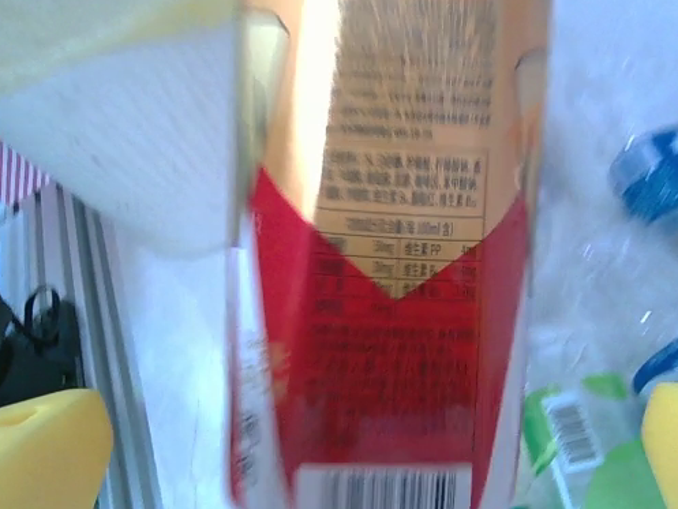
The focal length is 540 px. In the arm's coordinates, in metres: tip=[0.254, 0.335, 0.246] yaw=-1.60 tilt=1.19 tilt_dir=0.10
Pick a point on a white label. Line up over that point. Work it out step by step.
White label: at (343, 501)
Spot straight below the gripper: (374, 415)
Gap right in the picture ~ -0.010 m
Gap up in the picture ~ -0.010 m
Picture right, in the arm's axes = (cos(yaw), sin(yaw)) = (cos(-1.60), sin(-1.60)) = (-0.029, -1.000)
Picture up, in the arm's axes = (-sin(yaw), cos(yaw)) = (1.000, -0.029)
Move = gap right * picture right + gap up * picture up = -0.010 * (-0.029, -1.000) + (-0.010) * (1.000, -0.029) = (-0.010, 0.010) m
Goal = tip + move = (0.254, 0.335) + (-0.010, 0.010) = (0.244, 0.345) m
Distance to move = sqrt((-0.010)**2 + 0.010**2) = 0.014 m
Already lined up (within 0.02 m)? 0.014 < 0.02, so yes
